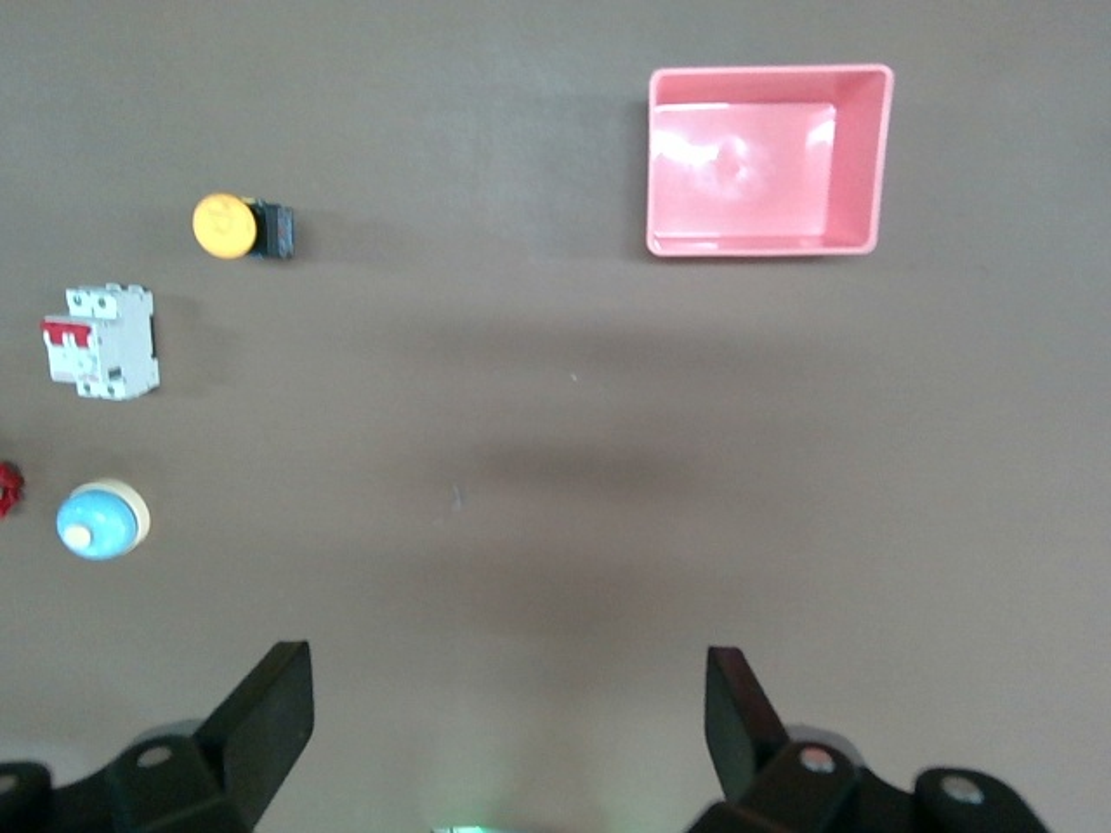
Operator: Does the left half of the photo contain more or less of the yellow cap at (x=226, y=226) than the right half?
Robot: More
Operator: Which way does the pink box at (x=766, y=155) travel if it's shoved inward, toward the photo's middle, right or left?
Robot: Left
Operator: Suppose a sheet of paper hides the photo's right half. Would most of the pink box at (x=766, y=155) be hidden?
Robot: Yes
